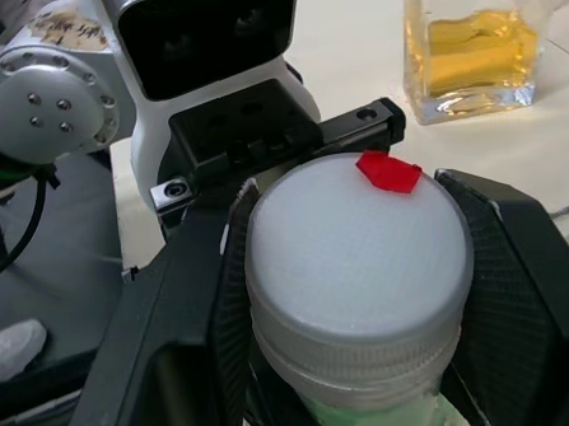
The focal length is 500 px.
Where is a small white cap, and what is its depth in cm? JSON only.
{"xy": [360, 267], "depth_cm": 7.4}
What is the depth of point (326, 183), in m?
0.087
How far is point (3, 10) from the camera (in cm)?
92.0
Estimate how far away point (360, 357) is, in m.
0.068
